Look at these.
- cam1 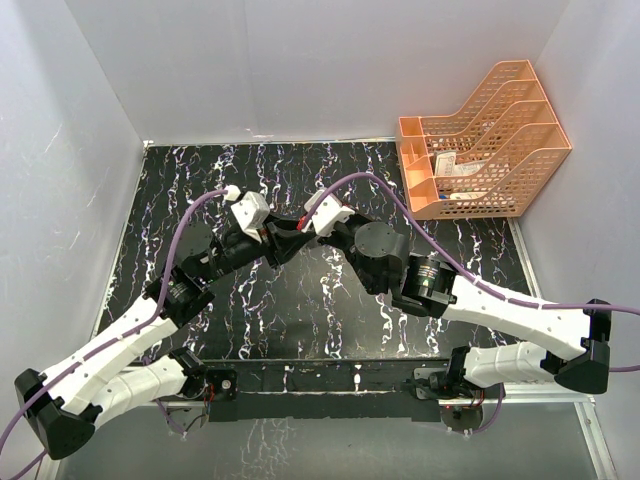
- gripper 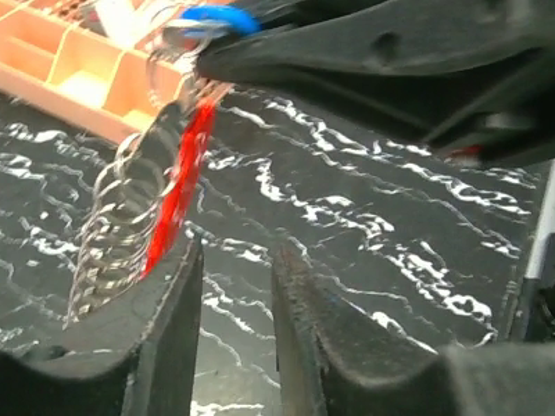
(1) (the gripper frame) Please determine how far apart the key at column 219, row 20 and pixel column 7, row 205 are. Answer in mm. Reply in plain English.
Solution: Close to 474 mm.
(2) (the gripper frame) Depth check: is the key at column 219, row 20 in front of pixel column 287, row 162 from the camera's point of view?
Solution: yes
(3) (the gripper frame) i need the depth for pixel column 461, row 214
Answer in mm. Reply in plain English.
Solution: Close to 624 mm.
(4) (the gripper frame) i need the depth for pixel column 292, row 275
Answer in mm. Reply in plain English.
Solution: 116 mm or so.
